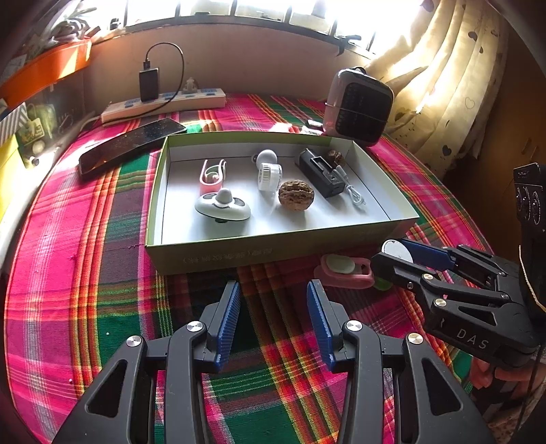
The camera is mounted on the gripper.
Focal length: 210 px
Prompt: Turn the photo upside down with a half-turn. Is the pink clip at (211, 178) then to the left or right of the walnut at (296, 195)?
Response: right

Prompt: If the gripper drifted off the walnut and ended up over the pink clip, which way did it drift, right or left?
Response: left

